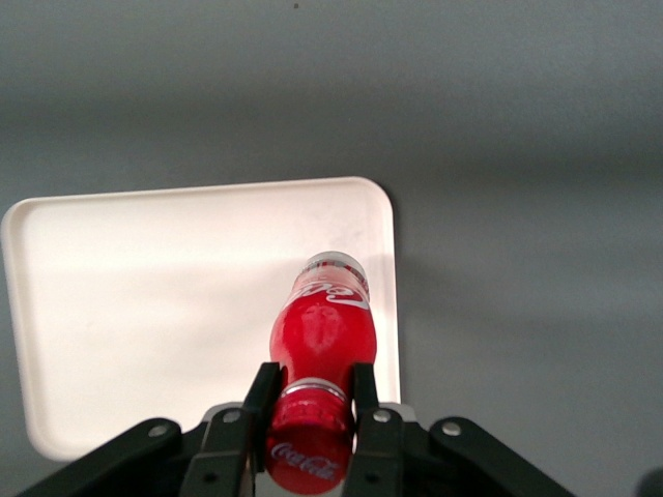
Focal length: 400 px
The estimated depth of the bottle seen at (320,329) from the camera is 152 mm.
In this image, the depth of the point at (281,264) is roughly 372 mm.
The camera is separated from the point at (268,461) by 112 mm.
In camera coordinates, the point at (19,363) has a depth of 400 mm.
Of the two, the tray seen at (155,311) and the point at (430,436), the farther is the tray seen at (155,311).
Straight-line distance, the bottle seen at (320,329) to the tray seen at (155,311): 288 mm.
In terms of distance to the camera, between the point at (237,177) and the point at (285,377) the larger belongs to the point at (237,177).
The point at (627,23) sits 330 mm from the camera.
